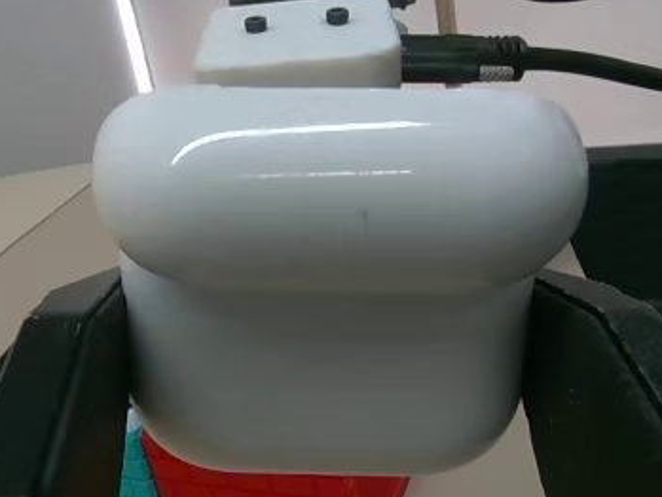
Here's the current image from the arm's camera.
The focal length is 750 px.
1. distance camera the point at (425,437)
The point at (425,437) appears at a camera distance of 9.0 centimeters.
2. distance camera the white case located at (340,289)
The white case located at (340,289) appears at a camera distance of 7.9 centimeters.
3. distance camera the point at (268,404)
The point at (268,404) appears at a camera distance of 8.9 centimeters.
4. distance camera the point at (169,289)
The point at (169,289) appears at a camera distance of 8.4 centimeters.
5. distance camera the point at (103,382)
The point at (103,382) appears at a camera distance of 7.7 centimeters.
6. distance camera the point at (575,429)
The point at (575,429) appears at a camera distance of 8.0 centimeters.
